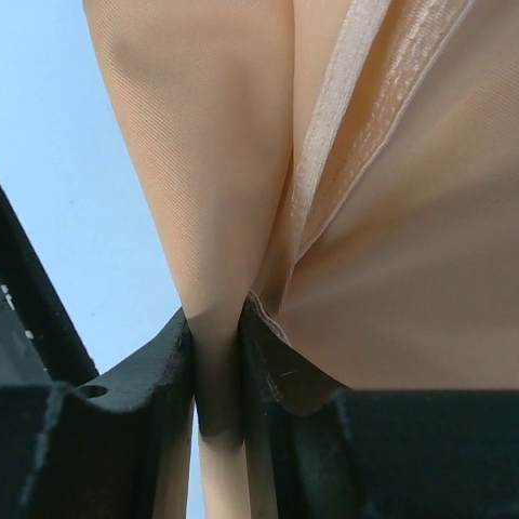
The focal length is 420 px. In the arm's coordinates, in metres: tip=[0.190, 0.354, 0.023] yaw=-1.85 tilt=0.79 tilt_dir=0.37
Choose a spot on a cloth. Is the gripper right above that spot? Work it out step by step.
Cloth: at (347, 161)
Spot straight below the gripper: (233, 300)
Offset right in the picture ≈ 0.041 m
Offset up in the picture ≈ 0.051 m
Picture right, in the arm's axes = (cos(yaw), sin(yaw)) = (cos(-1.85), sin(-1.85)) = (-0.276, -0.961)
Picture up, in the arm's axes = (-sin(yaw), cos(yaw)) = (0.961, -0.276)
Move = offset right × picture right + offset up × picture up = 0.041 × (-0.276, -0.961) + 0.051 × (0.961, -0.276) = (0.038, -0.053) m
New position = tip + move = (0.190, 0.354) + (0.038, -0.053) = (0.228, 0.301) m
Length of the move = √(0.038² + (-0.053)²) = 0.065 m
Lined up (within 0.02 m)? 0.065 ≥ 0.02, so no
